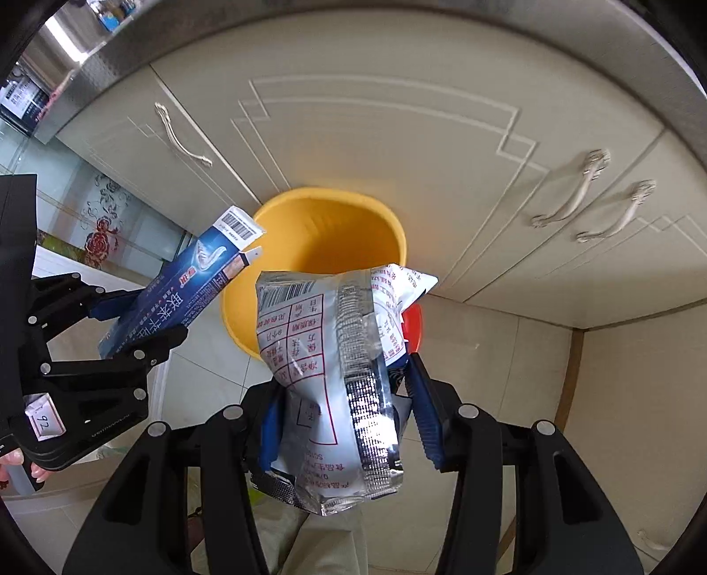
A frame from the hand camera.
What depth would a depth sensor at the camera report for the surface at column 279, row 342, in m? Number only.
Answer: 0.088
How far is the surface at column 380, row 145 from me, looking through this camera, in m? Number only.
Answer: 0.224
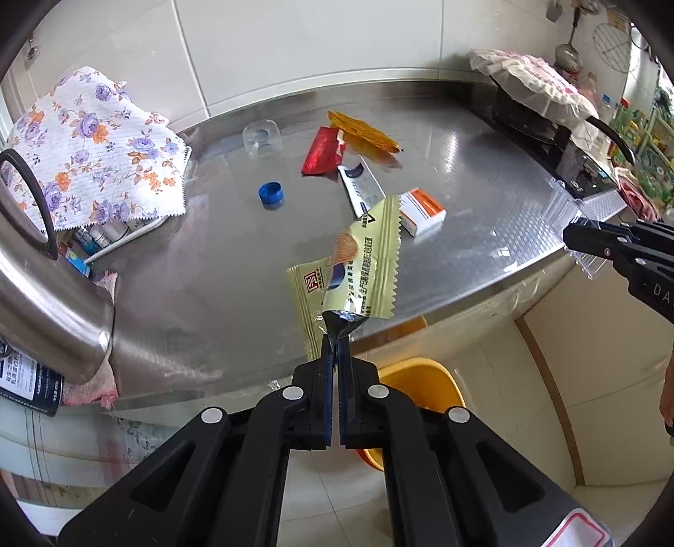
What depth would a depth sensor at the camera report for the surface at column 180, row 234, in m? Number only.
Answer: 0.315
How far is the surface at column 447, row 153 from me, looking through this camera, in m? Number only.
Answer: 0.366
